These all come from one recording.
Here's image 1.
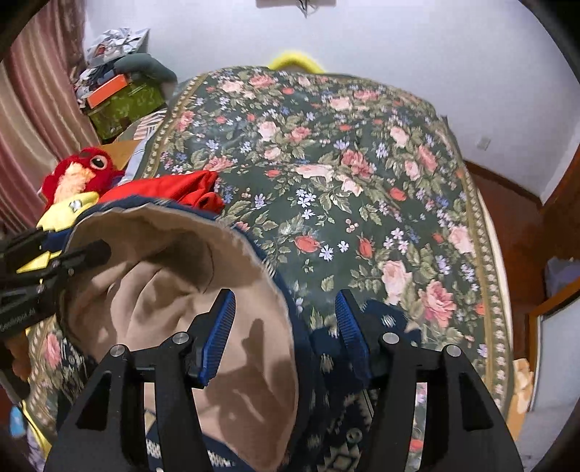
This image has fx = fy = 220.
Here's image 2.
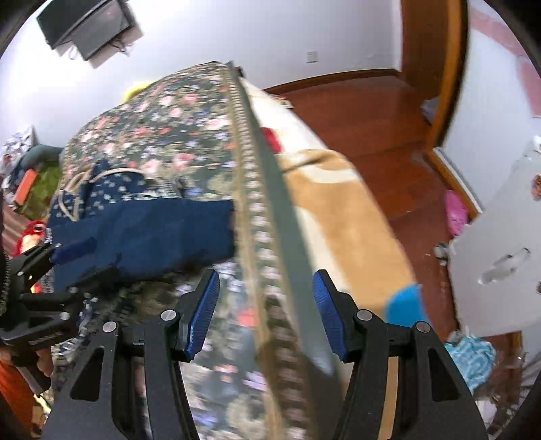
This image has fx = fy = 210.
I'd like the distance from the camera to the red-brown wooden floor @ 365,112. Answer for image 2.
About 109.7 cm.

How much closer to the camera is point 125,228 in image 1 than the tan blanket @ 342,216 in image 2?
9.1 cm.

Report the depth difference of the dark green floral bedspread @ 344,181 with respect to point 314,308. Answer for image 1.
About 6.6 cm.

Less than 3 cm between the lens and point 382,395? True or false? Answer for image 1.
False.

